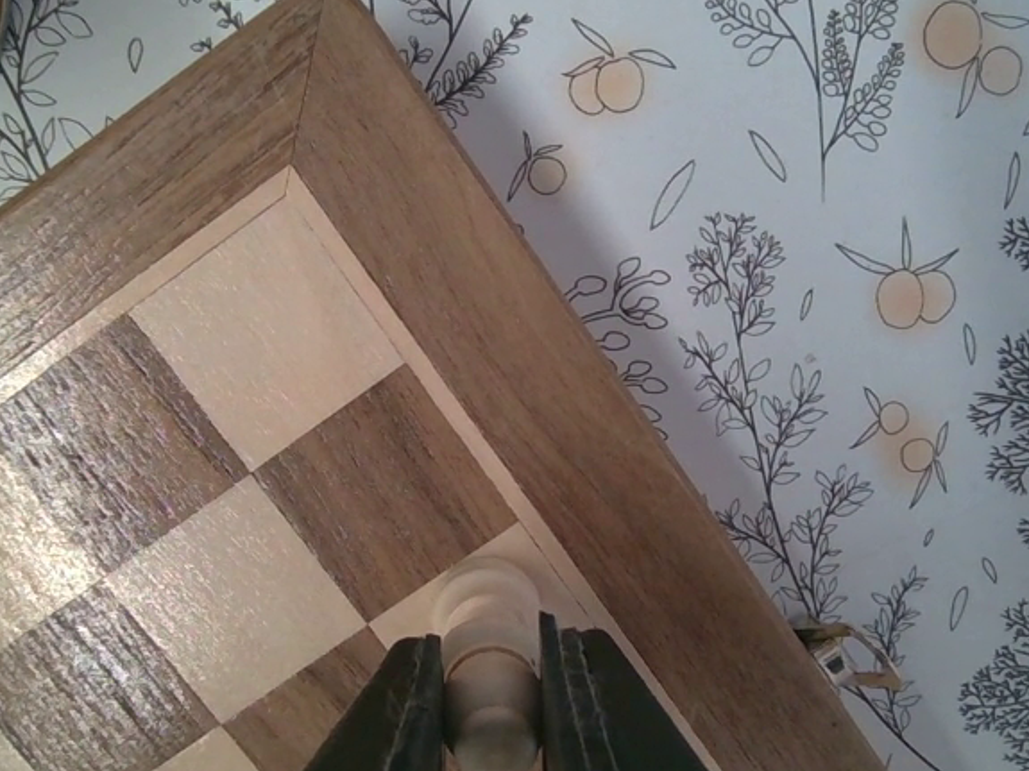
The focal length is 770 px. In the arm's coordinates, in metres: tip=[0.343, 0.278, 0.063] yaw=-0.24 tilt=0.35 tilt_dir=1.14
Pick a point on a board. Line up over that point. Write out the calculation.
Board: at (131, 469)
Spot straight below the gripper: (505, 676)
Gap right in the image ≈ -0.057 m
Gap up in the image ≈ 0.022 m
Image right, in the arm's axes = (cos(yaw), sin(yaw)) = (cos(-0.24), sin(-0.24)) = (0.971, -0.238)
Image up, in the arm's axes = (-sin(yaw), cos(yaw)) = (0.238, 0.971)
Move = gap right × image right + gap up × image up = -0.057 × (0.971, -0.238) + 0.022 × (0.238, 0.971) = (-0.050, 0.035) m
Target = tip + move = (0.343, 0.278) + (-0.050, 0.035) = (0.293, 0.313) m
Distance to move = √((-0.050)² + 0.035²) = 0.061 m
Lined up already (within 0.02 m)? 0.061 ≥ 0.02, so no
